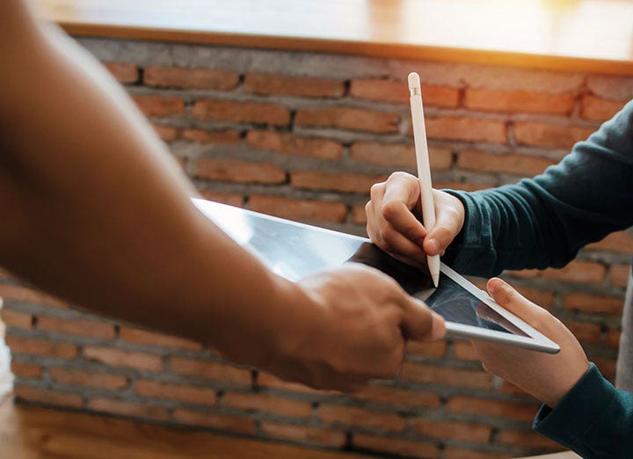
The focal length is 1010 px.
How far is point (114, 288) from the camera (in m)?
0.540
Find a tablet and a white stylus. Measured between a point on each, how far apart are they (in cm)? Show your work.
Tablet: at (343, 249), depth ≈ 78.7 cm
White stylus: at (423, 167), depth ≈ 81.2 cm
Offset in the image plane ≈ 9.2 cm
Depth offset = 81.2 - 78.7 = 2.5 cm
Distance = √(offset in the image plane² + depth offset²) = √(9.2² + 2.5²) = 9.5 cm
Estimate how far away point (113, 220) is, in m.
0.527
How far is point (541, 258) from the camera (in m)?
0.955
